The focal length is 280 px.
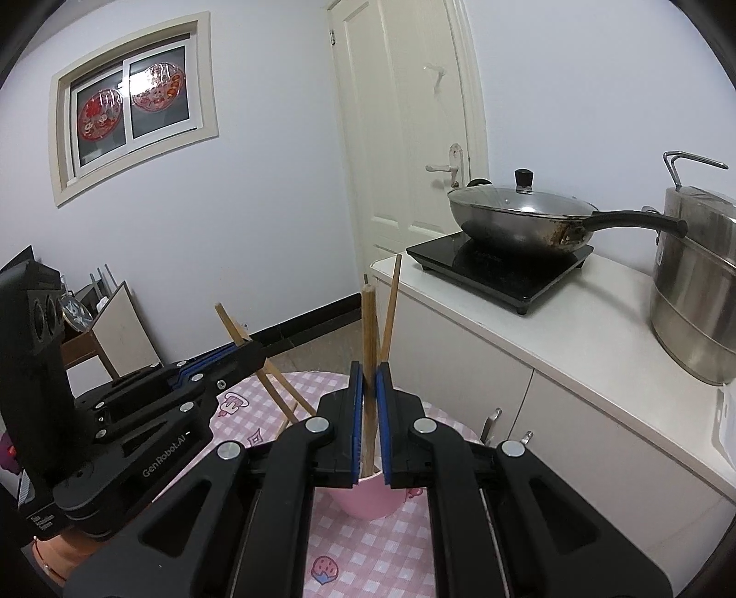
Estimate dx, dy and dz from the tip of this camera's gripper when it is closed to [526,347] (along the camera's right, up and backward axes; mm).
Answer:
(204, -24, -194)

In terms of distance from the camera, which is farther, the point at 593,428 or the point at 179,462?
the point at 593,428

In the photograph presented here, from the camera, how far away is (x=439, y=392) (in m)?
0.53

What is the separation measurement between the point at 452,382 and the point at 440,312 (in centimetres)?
13.6

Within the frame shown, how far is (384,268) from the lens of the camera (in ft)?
1.94

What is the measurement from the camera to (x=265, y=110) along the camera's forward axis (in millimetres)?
1200

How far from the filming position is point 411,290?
1.654ft

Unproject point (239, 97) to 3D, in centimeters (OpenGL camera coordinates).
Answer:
(-67.0, 105.9, -110.2)

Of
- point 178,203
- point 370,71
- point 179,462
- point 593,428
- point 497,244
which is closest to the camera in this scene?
point 179,462

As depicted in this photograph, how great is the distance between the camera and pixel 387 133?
43.65 inches

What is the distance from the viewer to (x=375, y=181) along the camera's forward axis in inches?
52.73

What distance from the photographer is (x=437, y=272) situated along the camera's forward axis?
0.55m

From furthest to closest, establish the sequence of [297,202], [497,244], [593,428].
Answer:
[297,202] > [497,244] > [593,428]

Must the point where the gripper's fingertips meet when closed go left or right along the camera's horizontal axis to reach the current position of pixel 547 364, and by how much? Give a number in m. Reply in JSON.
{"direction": "right", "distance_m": 0.219}

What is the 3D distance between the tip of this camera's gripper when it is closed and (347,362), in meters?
1.40

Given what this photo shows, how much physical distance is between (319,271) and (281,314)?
0.36 m

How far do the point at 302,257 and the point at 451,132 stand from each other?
1106mm

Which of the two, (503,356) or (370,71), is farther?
(370,71)

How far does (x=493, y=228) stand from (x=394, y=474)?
17.51 inches

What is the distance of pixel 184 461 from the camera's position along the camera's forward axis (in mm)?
78

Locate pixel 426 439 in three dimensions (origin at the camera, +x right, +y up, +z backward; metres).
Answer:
(0.017, -0.039, -0.072)

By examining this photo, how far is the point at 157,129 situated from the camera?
1.00 metres

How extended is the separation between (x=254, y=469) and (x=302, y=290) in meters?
1.70

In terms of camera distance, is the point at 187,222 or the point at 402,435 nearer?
the point at 402,435

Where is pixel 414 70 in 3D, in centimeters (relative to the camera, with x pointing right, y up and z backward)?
(17.8, 86.8, -80.9)

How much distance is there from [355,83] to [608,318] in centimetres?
143.5

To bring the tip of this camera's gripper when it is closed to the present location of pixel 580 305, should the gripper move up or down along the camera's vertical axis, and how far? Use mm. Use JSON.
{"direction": "up", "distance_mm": 27}
